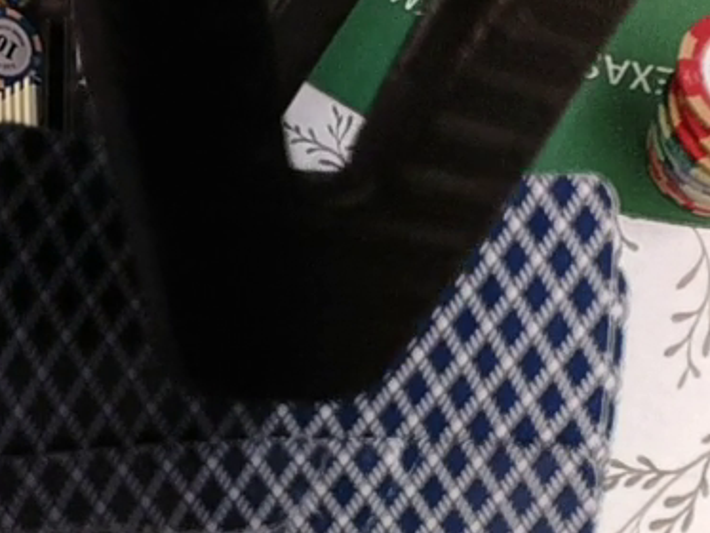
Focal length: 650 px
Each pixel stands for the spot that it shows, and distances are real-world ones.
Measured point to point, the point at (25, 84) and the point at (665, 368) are 9.7 inches apart.
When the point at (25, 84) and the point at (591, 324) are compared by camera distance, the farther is the point at (25, 84).
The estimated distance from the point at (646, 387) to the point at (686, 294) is 1.2 inches.
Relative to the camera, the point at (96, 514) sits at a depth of 1.7 inches.
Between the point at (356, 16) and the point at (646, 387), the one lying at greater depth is the point at (356, 16).
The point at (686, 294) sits 7.1 inches from the camera.
